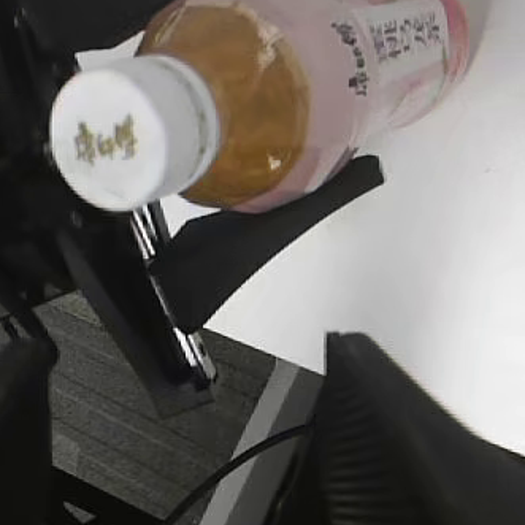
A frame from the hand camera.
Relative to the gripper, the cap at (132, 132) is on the left.
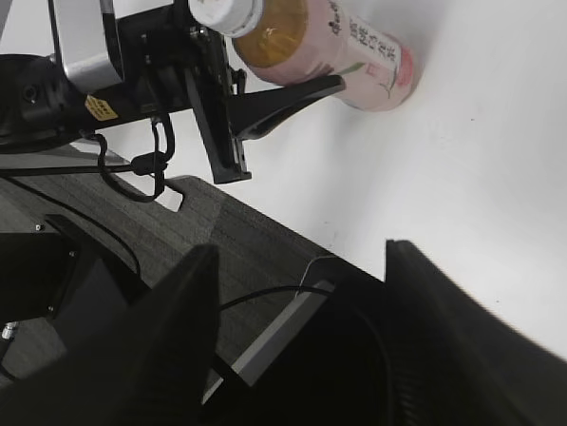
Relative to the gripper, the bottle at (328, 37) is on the right.
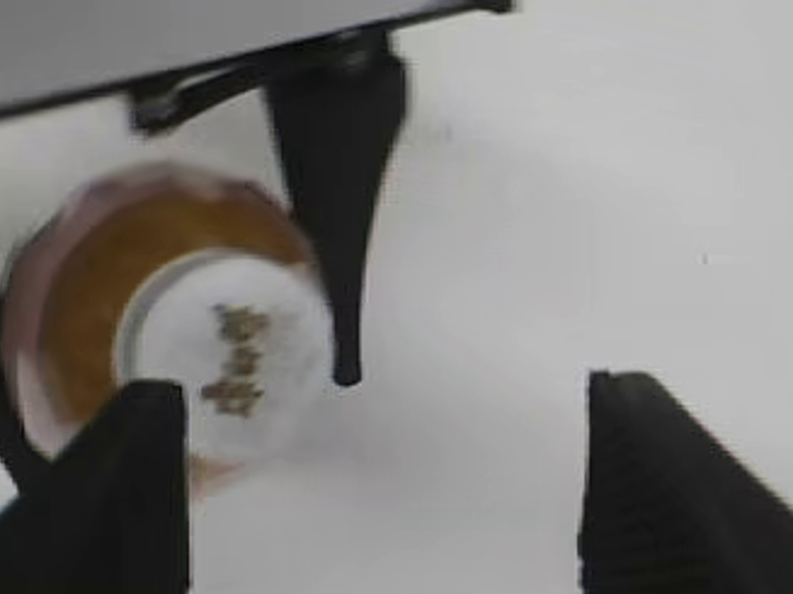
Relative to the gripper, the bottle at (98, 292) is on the left.
